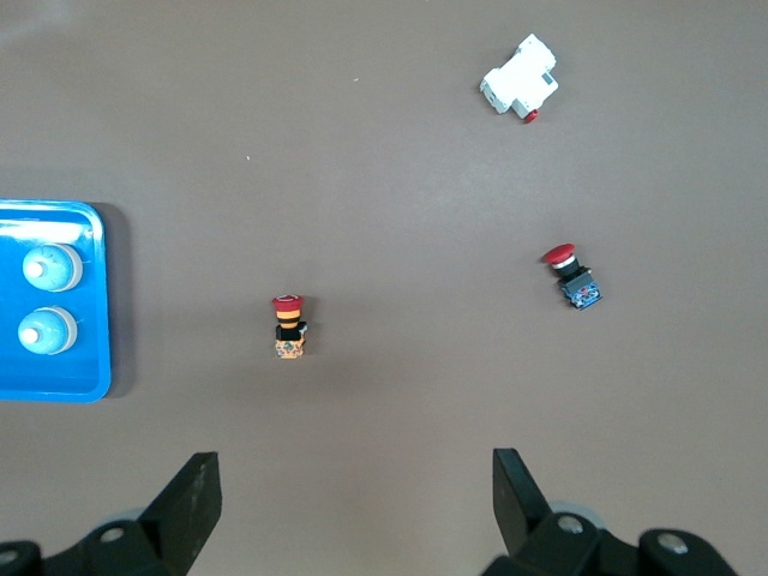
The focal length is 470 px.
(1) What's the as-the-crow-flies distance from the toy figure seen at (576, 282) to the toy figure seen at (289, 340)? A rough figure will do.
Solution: roughly 363 millimetres
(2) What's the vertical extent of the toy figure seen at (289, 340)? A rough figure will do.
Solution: Its top is 33 millimetres up.
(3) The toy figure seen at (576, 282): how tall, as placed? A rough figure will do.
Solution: It stands 31 millimetres high.
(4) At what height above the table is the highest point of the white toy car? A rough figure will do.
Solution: Its top is 34 millimetres up.
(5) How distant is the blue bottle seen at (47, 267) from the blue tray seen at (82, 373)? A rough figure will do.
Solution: 154 millimetres or so.
